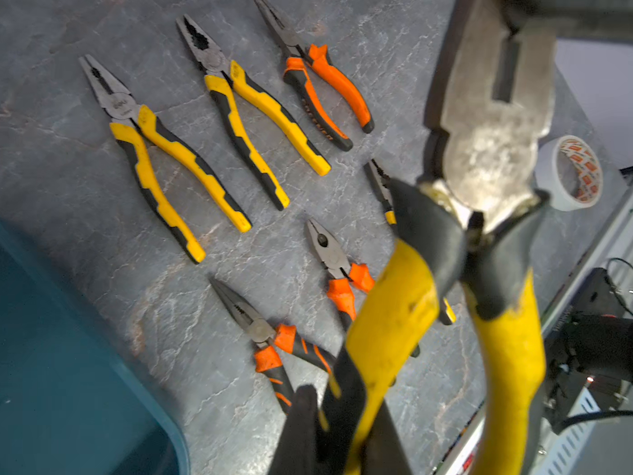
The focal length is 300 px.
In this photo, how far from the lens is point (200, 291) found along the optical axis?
257 millimetres

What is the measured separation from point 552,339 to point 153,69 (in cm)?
49.3

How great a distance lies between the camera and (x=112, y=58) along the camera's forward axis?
10.17 inches

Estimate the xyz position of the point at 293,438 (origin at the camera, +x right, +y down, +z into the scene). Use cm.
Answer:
(-0.5, 4.4, 7.2)

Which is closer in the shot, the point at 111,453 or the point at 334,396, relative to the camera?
the point at 334,396

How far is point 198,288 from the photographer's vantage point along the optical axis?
25.6cm

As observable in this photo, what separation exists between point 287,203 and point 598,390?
15.99 inches

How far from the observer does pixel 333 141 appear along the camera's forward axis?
297mm

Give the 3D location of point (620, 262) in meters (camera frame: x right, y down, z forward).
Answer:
(0.426, 0.032, 0.406)

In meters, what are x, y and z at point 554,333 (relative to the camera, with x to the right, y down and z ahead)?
(0.283, 0.106, 0.351)

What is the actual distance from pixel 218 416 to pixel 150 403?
3.35 inches

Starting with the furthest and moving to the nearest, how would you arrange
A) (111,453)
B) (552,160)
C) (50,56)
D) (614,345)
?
(552,160) → (614,345) → (50,56) → (111,453)

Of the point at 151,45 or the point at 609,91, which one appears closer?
the point at 151,45

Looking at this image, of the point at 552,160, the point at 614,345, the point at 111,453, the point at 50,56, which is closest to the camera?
the point at 111,453

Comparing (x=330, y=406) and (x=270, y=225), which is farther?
(x=270, y=225)

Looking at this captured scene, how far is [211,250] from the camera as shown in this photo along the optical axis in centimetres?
26.3

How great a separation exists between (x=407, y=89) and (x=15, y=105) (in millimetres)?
353

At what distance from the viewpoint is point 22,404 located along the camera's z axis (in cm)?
21.4

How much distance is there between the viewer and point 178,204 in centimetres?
26.0

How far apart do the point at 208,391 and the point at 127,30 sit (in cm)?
29.2

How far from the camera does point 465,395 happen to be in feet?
1.03

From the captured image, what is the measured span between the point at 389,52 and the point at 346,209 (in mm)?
183

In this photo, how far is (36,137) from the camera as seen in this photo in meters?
0.24
